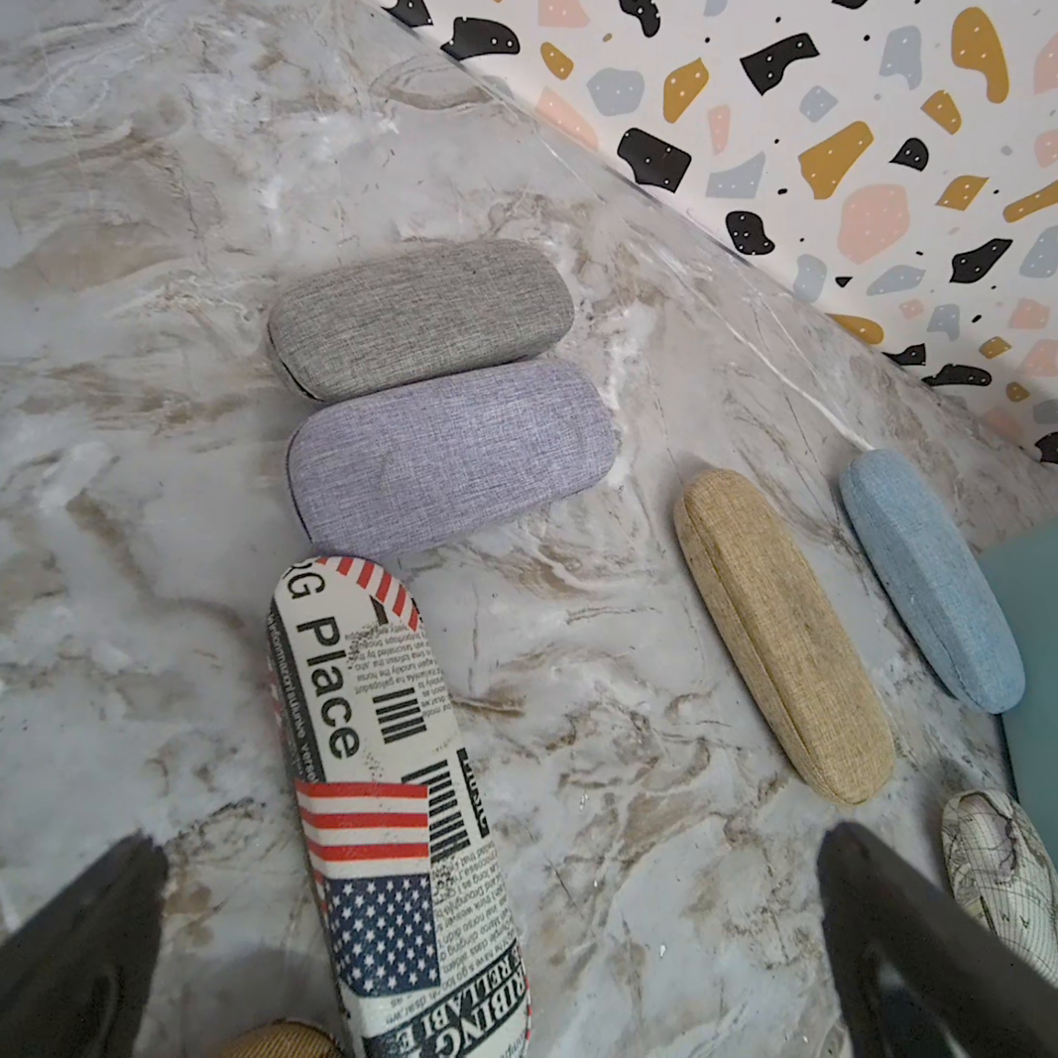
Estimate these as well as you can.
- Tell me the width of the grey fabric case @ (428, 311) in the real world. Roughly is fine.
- 57 mm
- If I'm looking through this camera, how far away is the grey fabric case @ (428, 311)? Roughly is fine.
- 289 mm
